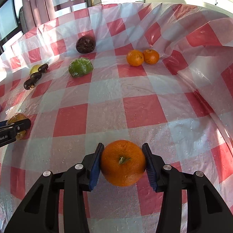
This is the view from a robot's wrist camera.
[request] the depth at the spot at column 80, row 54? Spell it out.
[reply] Thirty-one centimetres
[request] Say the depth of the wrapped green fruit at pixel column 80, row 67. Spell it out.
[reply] Twenty-one centimetres
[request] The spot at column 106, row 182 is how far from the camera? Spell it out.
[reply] Eleven centimetres
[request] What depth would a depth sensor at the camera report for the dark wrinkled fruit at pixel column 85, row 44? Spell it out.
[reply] Twenty-seven centimetres
